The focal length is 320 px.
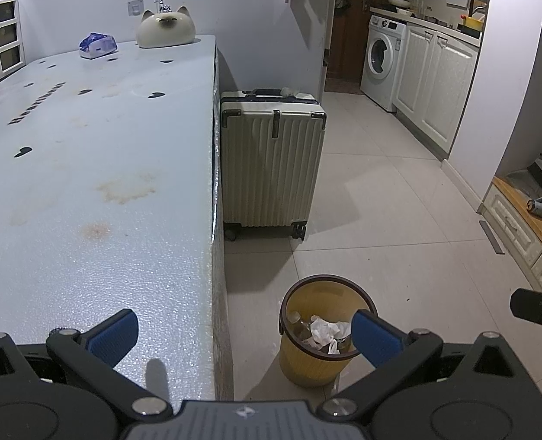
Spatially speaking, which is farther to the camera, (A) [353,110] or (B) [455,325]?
(A) [353,110]

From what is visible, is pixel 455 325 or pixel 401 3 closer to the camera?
pixel 455 325

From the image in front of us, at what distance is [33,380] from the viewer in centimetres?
5.6

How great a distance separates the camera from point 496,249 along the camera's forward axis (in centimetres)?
138.7

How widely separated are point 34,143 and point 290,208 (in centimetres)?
99.0

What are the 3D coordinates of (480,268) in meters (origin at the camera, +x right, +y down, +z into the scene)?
(0.996, 0.210, 1.283)

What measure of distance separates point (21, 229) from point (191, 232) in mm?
155

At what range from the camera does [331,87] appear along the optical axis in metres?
3.008

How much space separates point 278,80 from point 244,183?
411mm

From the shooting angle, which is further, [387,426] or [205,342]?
[205,342]

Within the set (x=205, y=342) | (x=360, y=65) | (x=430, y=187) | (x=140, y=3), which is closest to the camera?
(x=205, y=342)

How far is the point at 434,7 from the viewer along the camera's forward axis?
2266 millimetres

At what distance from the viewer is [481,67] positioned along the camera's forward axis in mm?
1431

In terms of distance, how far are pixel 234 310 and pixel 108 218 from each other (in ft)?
2.853

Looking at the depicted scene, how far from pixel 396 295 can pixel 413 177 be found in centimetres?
95.4

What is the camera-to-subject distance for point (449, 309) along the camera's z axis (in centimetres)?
109.9

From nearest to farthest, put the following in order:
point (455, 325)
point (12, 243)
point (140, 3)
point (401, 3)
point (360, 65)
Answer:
point (12, 243) < point (140, 3) < point (455, 325) < point (401, 3) < point (360, 65)

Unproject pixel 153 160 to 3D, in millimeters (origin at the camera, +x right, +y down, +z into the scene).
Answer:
(-117, -62, 307)

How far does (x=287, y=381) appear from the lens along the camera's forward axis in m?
0.870

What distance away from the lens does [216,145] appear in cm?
33.6

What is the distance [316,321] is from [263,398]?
27.6 cm

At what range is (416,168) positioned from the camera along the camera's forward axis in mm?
1920

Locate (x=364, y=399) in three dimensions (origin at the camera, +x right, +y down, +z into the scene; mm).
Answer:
(22, 41, 64)
